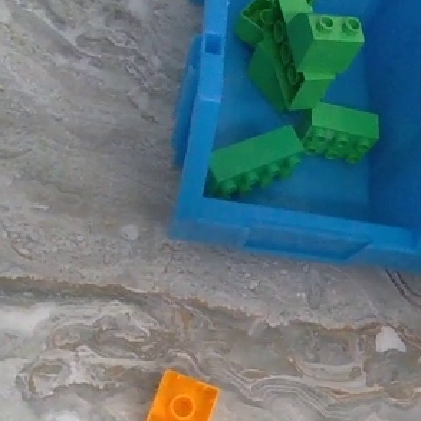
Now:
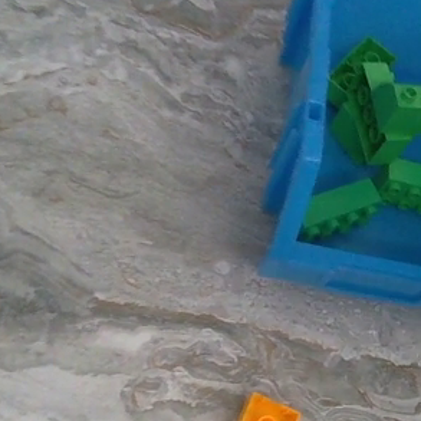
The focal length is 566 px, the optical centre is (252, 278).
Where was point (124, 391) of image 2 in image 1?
[19, 377]
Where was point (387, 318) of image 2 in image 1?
[316, 278]
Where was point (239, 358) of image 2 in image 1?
[151, 332]
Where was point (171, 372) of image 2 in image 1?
[74, 353]
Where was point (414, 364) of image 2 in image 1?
[347, 327]
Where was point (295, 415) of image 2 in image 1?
[214, 392]
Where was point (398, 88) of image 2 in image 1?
[313, 18]
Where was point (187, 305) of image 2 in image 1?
[90, 276]
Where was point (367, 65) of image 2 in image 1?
out of view
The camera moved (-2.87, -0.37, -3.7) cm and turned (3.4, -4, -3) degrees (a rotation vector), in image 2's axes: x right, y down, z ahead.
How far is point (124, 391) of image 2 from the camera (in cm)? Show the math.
Match in image 1: (19, 377)
Lens distortion: small
Corrected for the turn = (19, 377) rotated by (-3.4, 4, 3) degrees = (56, 398)
Disparity in x = 56 - 124 = -68 px
Pixels from centre = 56 - 252 = -196 px
Depth = (focal length * move right - pixels from centre * move ahead) / disparity = (566 * (-2.87) - (-196) * (-3.7)) / (-68) = (-1624.42 - 725.2) / (-68) = -2349.62 / (-68) = 34.6 cm
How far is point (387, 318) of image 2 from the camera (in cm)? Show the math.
Match in image 1: (316, 278)
Lens distortion: small
Corrected for the turn = (316, 278) rotated by (-3.4, 4, 3) degrees = (356, 316)
Disparity in x = 356 - 387 = -31 px
Pixels from centre = 356 - 252 = 104 px
Depth = (focal length * move right - pixels from centre * move ahead) / disparity = (566 * (-2.87) - 104 * (-3.7)) / (-31) = (-1624.42 - (-384.8)) / (-31) = -1239.62 / (-31) = 40.0 cm
